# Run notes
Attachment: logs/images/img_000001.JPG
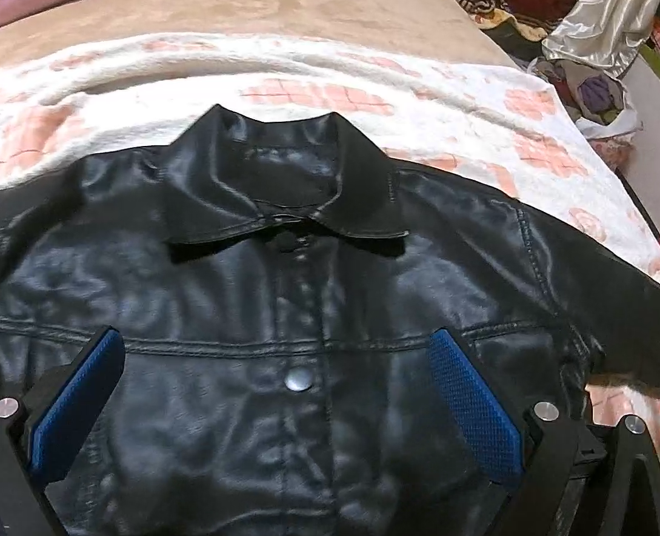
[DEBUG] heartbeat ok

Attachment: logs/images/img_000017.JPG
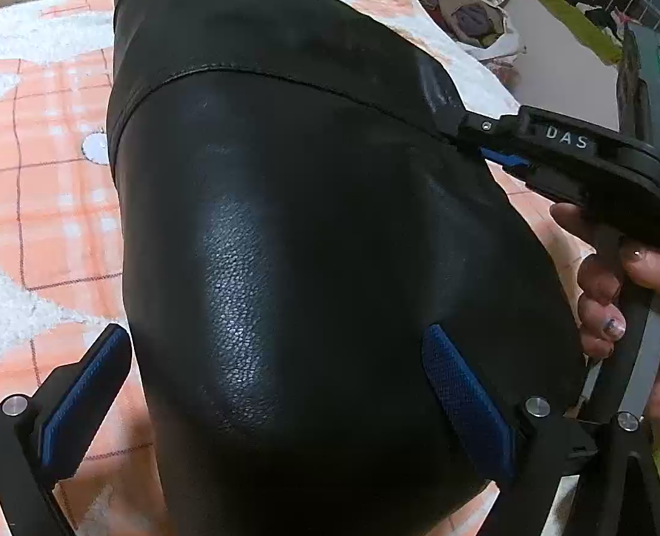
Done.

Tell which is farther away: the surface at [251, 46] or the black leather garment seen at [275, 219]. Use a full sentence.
Of the surface at [251, 46] and the black leather garment seen at [275, 219], the one with the larger depth is the surface at [251, 46].
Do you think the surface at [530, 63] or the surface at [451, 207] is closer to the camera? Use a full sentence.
Between the surface at [530, 63] and the surface at [451, 207], the lens is nearest to the surface at [451, 207].
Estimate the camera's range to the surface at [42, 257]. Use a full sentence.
Seen from the camera, the surface at [42, 257] lies at a depth of 0.138 m.
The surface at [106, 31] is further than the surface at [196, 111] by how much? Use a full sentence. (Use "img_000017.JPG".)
Behind the surface at [196, 111], at a greater camera distance, sits the surface at [106, 31], by 0.125 m.
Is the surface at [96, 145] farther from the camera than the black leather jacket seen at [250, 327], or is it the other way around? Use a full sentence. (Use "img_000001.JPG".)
Between the surface at [96, 145] and the black leather jacket seen at [250, 327], the one lying at greater depth is the surface at [96, 145].
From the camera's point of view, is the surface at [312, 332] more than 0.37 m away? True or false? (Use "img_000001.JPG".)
False
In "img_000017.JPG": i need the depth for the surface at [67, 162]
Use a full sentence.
The distance from the camera to the surface at [67, 162] comes out to 0.167 m.
